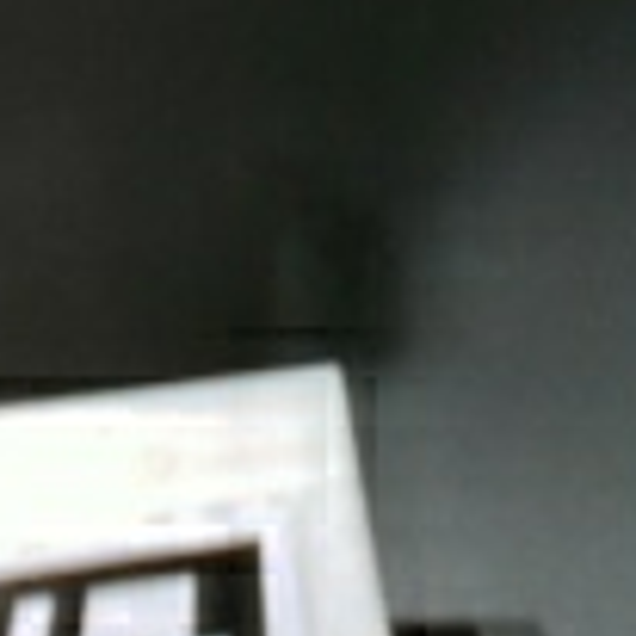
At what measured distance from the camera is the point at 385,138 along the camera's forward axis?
9.8 cm

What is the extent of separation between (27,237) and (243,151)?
22mm

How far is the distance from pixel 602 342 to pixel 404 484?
0.02m

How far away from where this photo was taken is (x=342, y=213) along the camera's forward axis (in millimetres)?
99

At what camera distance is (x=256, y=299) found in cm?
10.0

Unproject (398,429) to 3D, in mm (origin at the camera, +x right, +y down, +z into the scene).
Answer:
(8, 6, 104)

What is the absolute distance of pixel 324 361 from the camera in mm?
102

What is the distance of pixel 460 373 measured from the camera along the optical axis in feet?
0.34

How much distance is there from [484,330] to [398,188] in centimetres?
1.3

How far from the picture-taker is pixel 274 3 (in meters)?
0.09

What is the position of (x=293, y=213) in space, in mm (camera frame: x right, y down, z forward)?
(-2, -6, 99)

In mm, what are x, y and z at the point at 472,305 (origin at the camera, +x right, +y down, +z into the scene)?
(16, -1, 103)

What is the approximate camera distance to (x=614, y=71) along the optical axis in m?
0.10

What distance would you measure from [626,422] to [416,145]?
29 mm

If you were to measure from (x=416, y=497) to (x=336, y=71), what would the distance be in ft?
0.09

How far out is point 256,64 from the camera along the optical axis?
95mm

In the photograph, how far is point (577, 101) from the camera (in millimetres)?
100

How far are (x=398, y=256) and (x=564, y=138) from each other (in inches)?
0.70
